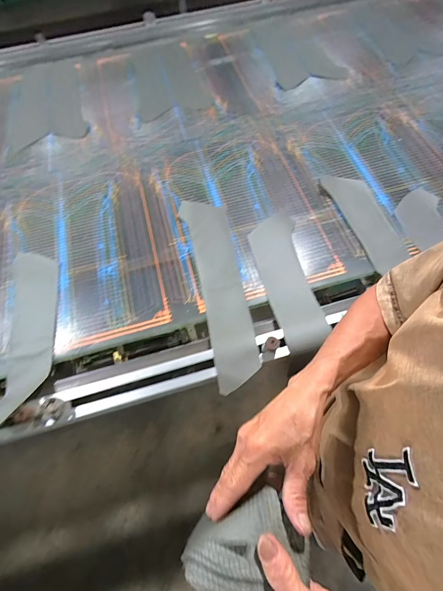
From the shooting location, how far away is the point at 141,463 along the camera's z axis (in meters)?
1.055

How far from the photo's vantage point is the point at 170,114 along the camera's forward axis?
2.788 feet

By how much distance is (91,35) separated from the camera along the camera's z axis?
3.426 ft

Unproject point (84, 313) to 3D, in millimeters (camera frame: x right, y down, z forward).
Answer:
(-284, 38, 578)

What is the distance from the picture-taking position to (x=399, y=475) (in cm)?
22.9

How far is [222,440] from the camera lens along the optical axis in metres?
1.097

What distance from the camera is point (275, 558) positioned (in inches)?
9.31

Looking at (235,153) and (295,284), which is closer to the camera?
(295,284)

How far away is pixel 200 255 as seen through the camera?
2.059 feet

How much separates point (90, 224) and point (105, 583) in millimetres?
1173

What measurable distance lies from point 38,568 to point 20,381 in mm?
895

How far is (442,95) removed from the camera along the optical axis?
76.5 centimetres

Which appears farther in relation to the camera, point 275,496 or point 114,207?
point 114,207

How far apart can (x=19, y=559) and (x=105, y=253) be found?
1.108m

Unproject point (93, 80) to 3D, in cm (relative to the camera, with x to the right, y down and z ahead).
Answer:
(-42.2, -70.9, 91.8)

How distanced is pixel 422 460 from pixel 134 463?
1.098 meters

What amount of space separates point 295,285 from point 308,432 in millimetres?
349

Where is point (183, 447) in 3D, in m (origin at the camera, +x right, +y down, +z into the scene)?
(-0.148, 0.600, 1.096)

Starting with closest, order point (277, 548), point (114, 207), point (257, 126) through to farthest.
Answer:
point (277, 548) → point (114, 207) → point (257, 126)

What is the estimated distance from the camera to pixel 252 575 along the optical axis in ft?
0.781

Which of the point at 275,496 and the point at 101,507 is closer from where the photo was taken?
the point at 275,496

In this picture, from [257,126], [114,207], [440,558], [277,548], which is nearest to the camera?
[440,558]

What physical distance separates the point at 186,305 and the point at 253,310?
14.0 cm
